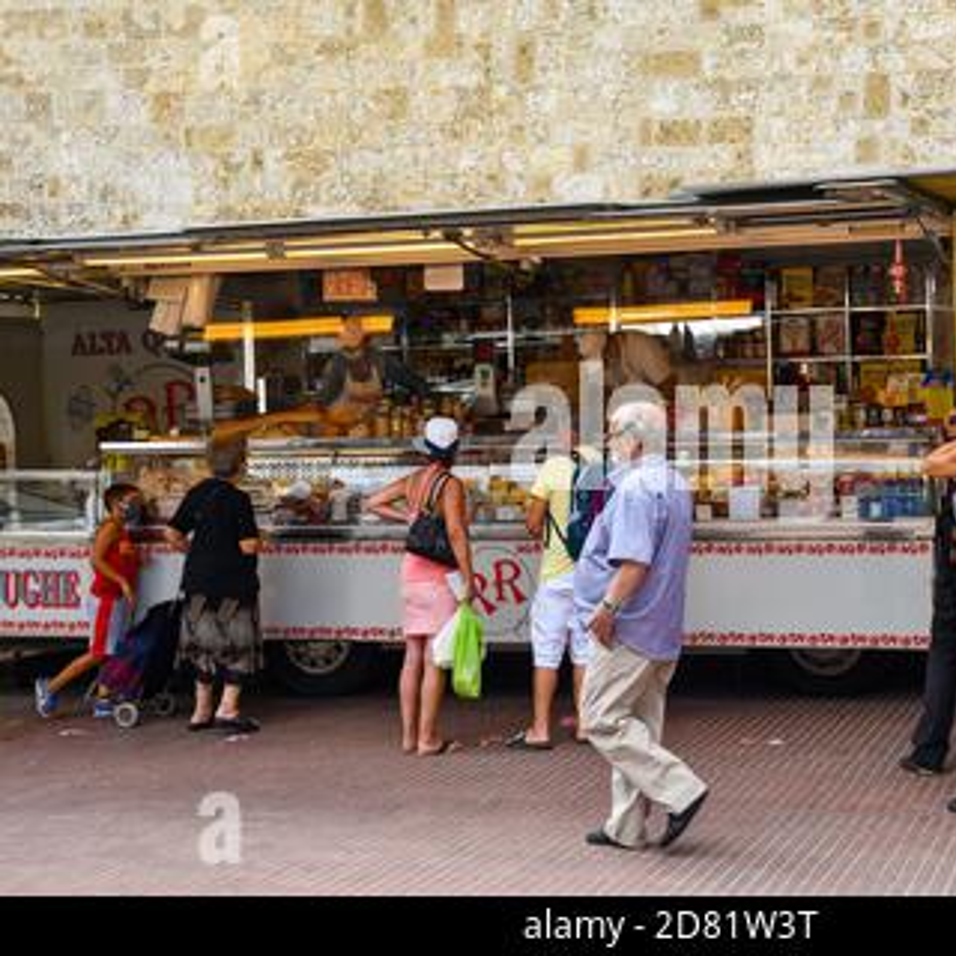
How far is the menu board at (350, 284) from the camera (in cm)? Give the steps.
Edges: (321, 287), (377, 285)
Actual size ≈ 34.9 cm
Size in the image = sqrt((377 - 321)^2 + (287 - 285)^2) = 56 px
Focal length ≈ 1810 px
Distance = focal length * actual size / size in the image = 1810 * 34.9 / 56 = 1128.0 cm
